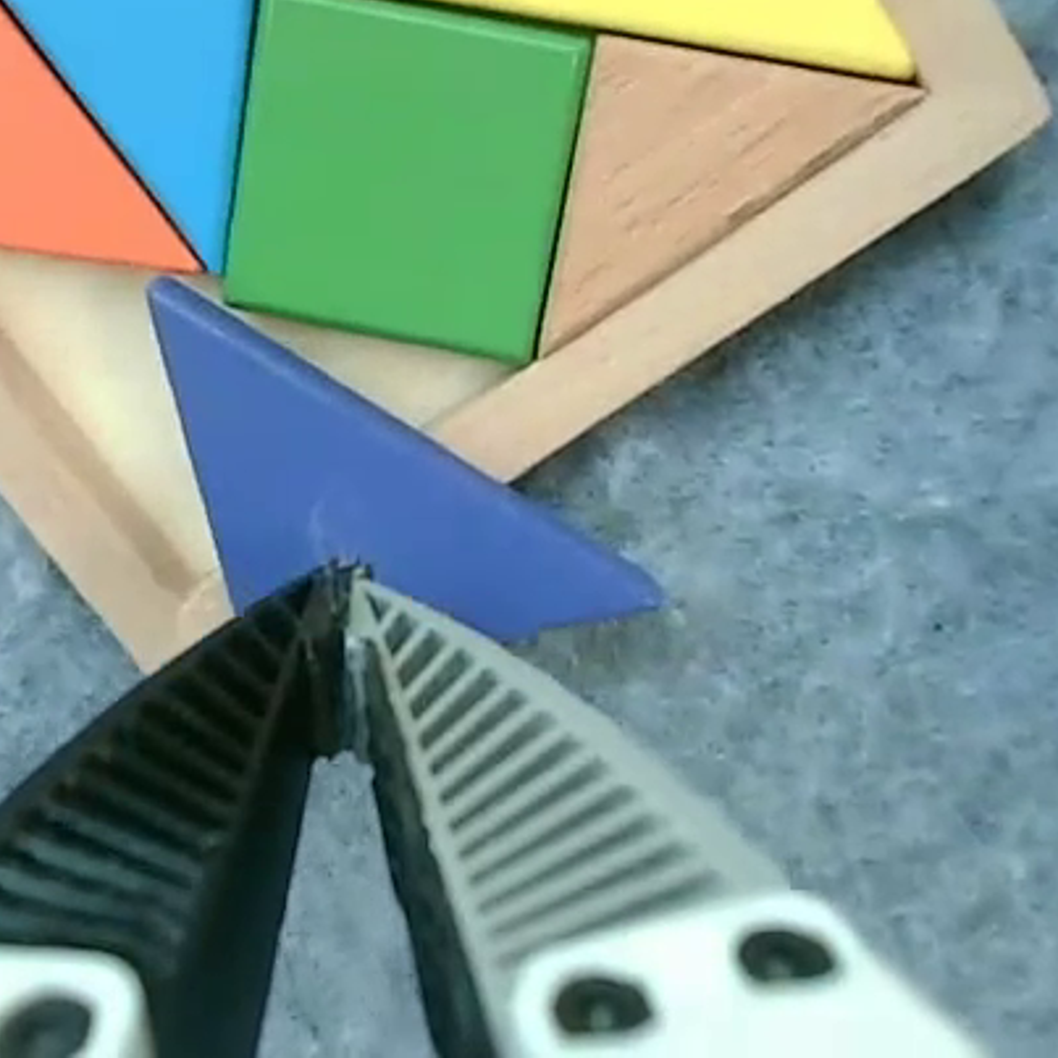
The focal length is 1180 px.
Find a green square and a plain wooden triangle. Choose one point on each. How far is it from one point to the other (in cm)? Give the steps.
Green square: at (400, 166), depth ~ 12.8 cm
Plain wooden triangle: at (702, 153), depth ~ 12.5 cm
Gap in the image plane ~ 3.2 cm
Depth gap = 12.8 - 12.5 = 0.3 cm
Distance = sqrt(gap in the image plane**2 + depth gap**2) = sqrt(3.2**2 + 0.3**2) = 3.2 cm
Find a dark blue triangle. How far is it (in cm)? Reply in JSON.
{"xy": [347, 492], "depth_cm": 13.2}
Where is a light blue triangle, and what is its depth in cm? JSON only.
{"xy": [111, 48], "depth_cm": 12.8}
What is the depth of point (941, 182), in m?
0.125
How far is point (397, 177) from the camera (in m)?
0.128
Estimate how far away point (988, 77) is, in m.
0.123
